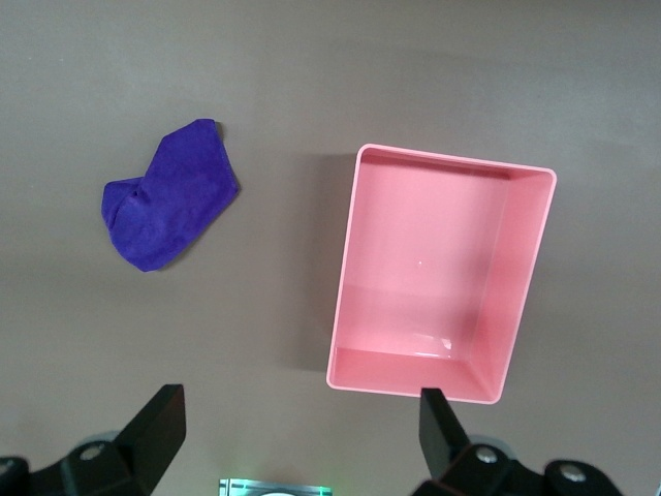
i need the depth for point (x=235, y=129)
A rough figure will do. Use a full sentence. Point (x=235, y=129) sits 55 cm from the camera.
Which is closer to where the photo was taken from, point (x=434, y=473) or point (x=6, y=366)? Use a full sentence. Of point (x=434, y=473) and point (x=6, y=366), the shallower in depth is point (x=434, y=473).
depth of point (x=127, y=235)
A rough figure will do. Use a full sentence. From where the picture was taken, point (x=127, y=235) is about 55 cm away.
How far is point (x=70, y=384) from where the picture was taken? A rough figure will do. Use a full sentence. The estimated depth of point (x=70, y=384) from the camera is 64 cm.
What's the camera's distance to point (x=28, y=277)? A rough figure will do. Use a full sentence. From the lens, point (x=28, y=277) is about 60 cm away.
